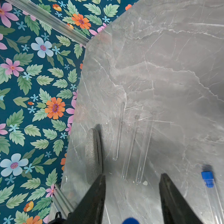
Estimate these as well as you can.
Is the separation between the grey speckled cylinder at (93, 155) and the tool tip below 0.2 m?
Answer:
nope
